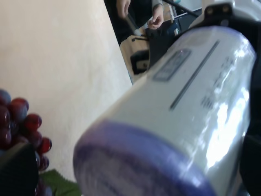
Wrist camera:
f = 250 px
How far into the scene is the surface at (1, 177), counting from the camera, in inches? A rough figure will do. Approximately 4 inches.
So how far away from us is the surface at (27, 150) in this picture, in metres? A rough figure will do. Approximately 0.11 metres.
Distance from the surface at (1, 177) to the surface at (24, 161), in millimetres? Approximately 16 millimetres.
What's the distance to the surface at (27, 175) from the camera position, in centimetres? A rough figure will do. Approximately 11 centimetres.
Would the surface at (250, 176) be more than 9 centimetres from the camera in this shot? Yes.
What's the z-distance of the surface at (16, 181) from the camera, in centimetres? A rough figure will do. Approximately 10 centimetres.
